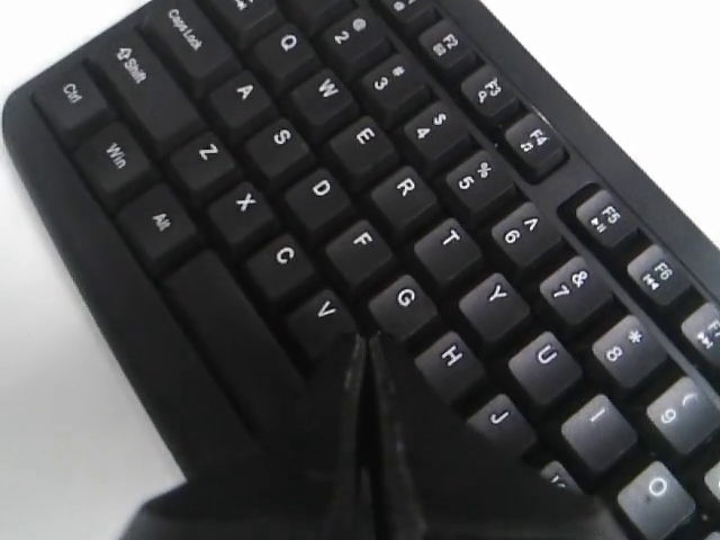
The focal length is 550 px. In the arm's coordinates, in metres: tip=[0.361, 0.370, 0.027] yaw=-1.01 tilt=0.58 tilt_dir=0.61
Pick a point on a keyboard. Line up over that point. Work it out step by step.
Keyboard: at (263, 180)
Going straight down, the gripper lands at: (366, 399)
Error right in the image: about -0.029 m
Error up in the image: about 0.059 m
Image right, in the arm's axes = (cos(yaw), sin(yaw)) = (cos(-1.01), sin(-1.01)) = (0.532, -0.847)
Image up, in the arm's axes = (-sin(yaw), cos(yaw)) = (0.847, 0.532)
Move = error right * image right + error up * image up = -0.029 * (0.532, -0.847) + 0.059 * (0.847, 0.532) = (0.035, 0.056) m
Target = tip + move = (0.361, 0.370) + (0.035, 0.056) = (0.396, 0.426) m
Length of the move = sqrt(0.035^2 + 0.056^2) = 0.066 m
Already lined up (within 0.02 m)? 0.066 >= 0.02, so no
